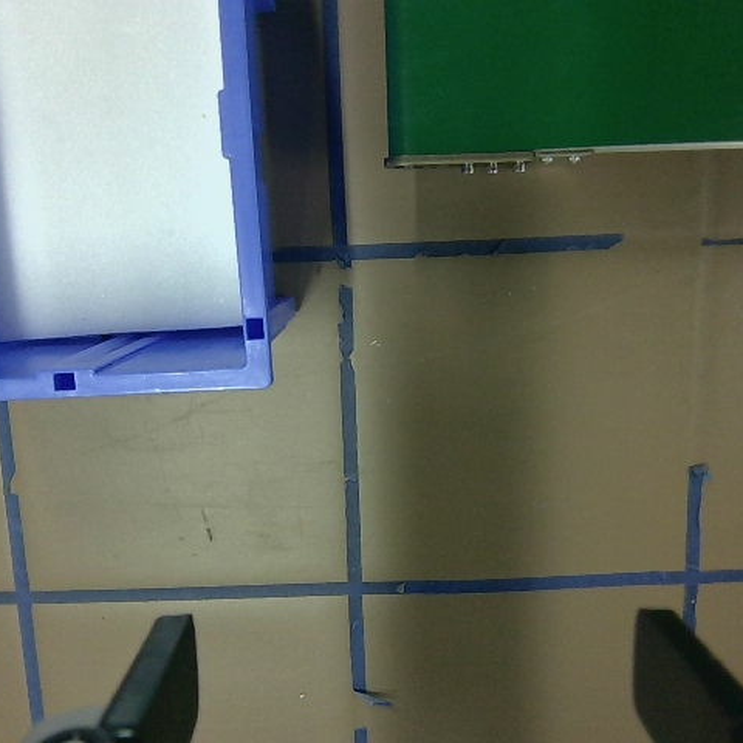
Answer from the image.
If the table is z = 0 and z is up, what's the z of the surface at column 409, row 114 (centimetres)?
7.0
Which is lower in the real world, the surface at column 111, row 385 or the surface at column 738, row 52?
surface at column 738, row 52
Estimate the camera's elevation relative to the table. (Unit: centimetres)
47.4
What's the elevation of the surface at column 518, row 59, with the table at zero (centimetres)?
6.9
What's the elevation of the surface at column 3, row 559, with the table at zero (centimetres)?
0.0
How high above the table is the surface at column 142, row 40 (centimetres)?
3.2
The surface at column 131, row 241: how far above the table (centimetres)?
3.3
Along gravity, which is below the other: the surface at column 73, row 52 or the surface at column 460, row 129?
surface at column 73, row 52
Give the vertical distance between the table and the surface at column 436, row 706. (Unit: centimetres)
0.0
